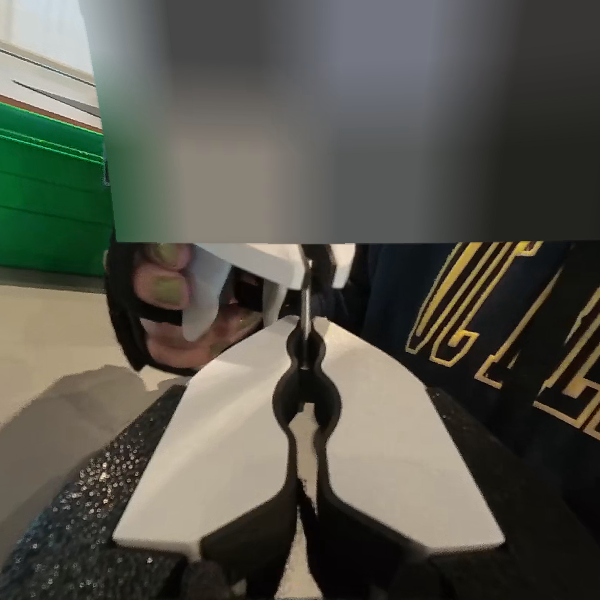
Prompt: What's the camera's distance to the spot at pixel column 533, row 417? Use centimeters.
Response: 17.2 cm.

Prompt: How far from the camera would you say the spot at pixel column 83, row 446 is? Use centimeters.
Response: 19.8 cm.

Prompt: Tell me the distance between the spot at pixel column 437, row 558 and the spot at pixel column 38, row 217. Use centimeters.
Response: 37.5 cm.

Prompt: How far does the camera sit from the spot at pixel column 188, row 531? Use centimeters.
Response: 6.1 cm.

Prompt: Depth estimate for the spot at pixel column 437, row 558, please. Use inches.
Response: 2.3 in.

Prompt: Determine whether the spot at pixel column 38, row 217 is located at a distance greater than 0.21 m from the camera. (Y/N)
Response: Y.

